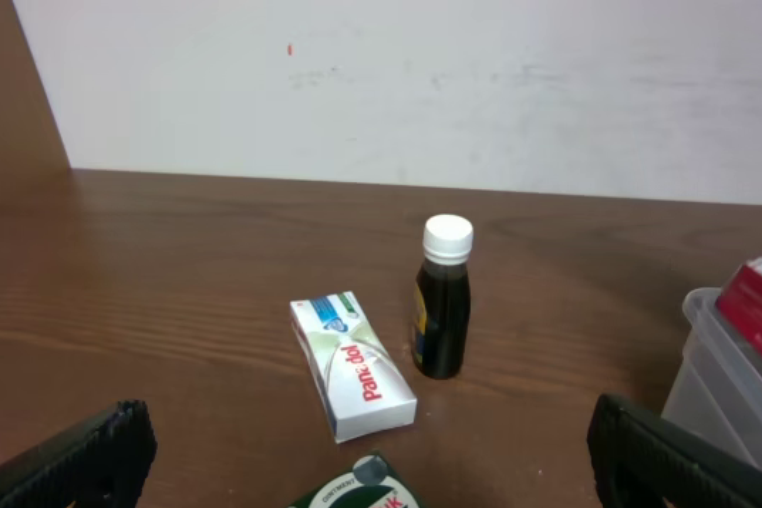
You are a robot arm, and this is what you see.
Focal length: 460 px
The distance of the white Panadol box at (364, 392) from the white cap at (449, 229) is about 0.109 m.
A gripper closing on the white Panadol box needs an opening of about 0.049 m.
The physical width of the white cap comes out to 0.028 m.
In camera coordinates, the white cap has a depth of 0.276 m.
